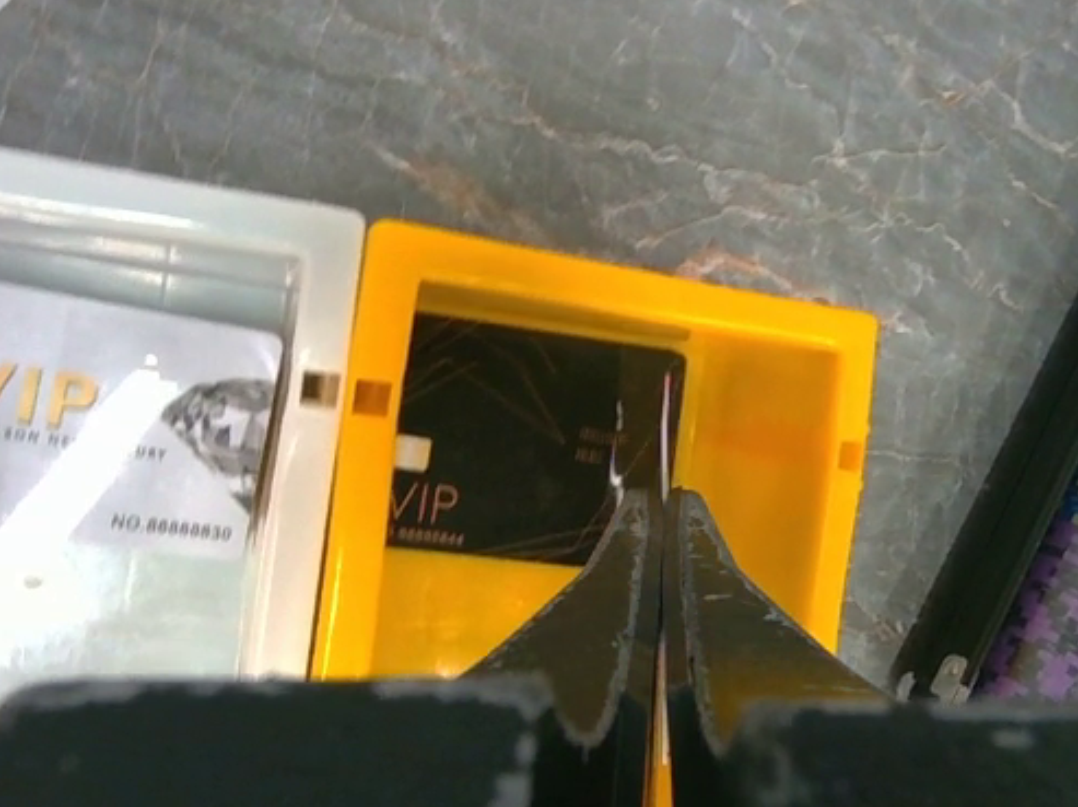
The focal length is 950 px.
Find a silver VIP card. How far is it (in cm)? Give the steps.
Position in the image: (40, 416)
Endpoints: (13, 539), (59, 294)
Size in pixels = √((59 − 13)² + (539 − 294)²) = 249 px
Actual size ≈ 5.4 cm
Depth = focal length × actual size ÷ size in pixels = 950 × 5.4 ÷ 249 = 20.6 cm
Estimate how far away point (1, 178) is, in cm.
15.9
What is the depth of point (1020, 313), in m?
0.350
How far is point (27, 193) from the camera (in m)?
0.160
